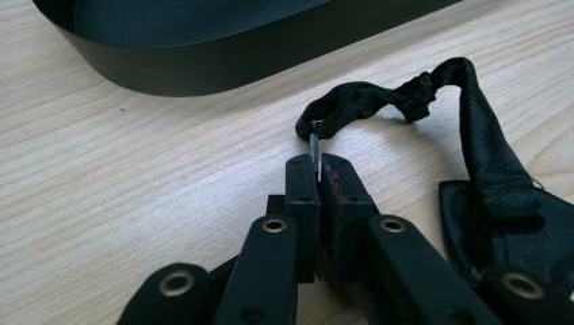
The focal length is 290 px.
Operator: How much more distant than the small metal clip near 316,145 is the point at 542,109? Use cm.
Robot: 2.4cm
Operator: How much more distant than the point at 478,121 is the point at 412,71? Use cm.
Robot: 4.9cm
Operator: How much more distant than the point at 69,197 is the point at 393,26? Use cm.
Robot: 2.8cm
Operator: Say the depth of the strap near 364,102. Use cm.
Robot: 10.5cm
